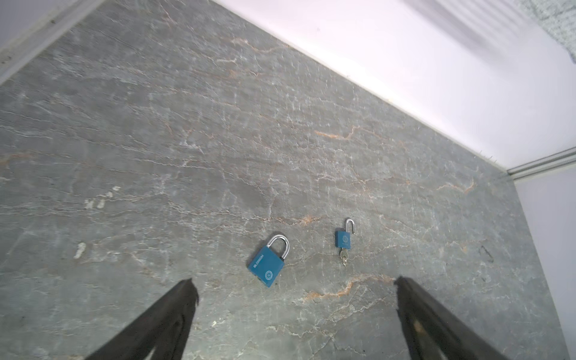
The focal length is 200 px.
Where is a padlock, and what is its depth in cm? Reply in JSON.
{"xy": [267, 264], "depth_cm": 26.7}
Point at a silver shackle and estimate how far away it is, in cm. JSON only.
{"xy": [277, 236], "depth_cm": 29.0}
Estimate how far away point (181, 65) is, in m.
0.342
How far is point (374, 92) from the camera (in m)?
0.529
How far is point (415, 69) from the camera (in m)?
0.493
